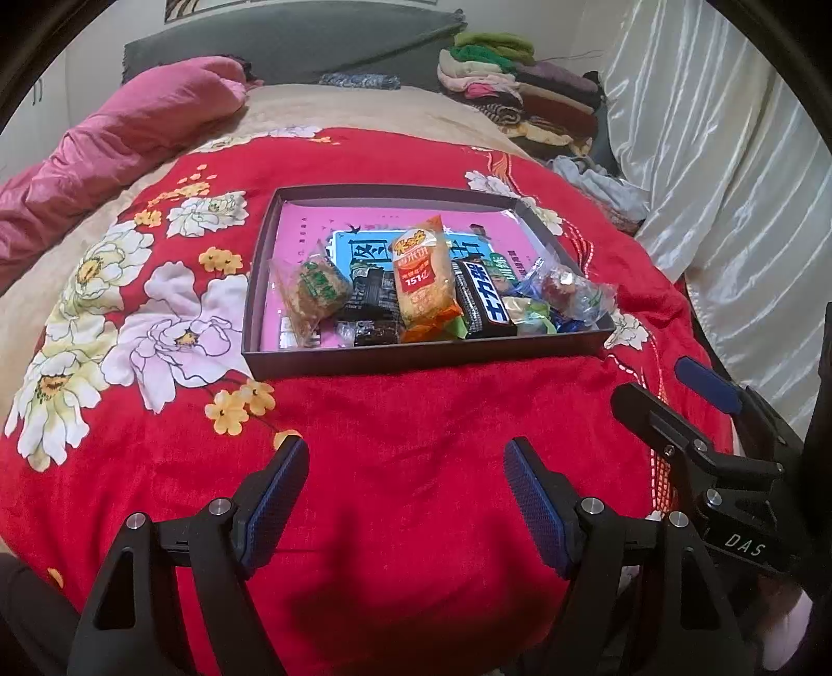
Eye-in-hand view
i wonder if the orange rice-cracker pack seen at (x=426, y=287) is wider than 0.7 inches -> Yes.
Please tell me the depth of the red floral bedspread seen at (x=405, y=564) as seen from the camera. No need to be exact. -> 6 inches.
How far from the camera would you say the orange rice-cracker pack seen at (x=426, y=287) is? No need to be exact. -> 8 inches.
